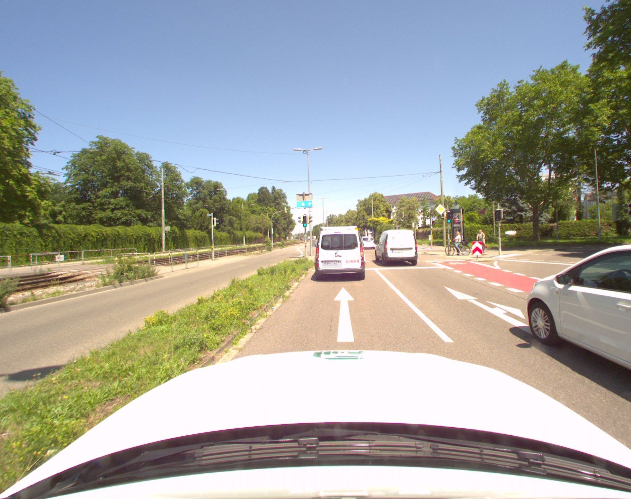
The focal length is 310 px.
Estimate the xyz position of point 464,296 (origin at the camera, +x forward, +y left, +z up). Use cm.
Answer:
(756, -370, -115)

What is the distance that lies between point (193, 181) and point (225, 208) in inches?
317

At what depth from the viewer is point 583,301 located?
3.43 metres

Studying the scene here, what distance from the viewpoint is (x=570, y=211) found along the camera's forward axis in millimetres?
60401

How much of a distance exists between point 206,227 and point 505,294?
171ft

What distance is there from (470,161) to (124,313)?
37.6 m

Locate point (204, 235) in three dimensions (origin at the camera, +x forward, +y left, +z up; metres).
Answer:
(52.89, 18.16, 2.36)

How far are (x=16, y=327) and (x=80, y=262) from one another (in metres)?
23.5

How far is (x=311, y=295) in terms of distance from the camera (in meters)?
8.09

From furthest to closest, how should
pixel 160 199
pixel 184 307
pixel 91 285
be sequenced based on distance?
pixel 160 199 → pixel 91 285 → pixel 184 307

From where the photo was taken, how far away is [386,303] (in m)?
7.12

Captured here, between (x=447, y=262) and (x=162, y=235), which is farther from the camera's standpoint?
(x=162, y=235)

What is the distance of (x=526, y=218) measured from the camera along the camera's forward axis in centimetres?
5240

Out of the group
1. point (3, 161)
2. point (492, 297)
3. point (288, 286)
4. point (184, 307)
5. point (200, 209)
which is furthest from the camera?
point (200, 209)

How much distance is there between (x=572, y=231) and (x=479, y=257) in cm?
4227

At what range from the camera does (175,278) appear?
13.8m

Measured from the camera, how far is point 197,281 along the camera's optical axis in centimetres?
1228

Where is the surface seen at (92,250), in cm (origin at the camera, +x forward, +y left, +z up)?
(2911, 1971, 0)

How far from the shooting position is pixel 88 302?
8861 mm

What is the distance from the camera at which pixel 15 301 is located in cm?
875

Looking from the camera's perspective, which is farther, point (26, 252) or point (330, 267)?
point (26, 252)

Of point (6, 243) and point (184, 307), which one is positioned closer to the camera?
point (184, 307)

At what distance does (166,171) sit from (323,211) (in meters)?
26.3
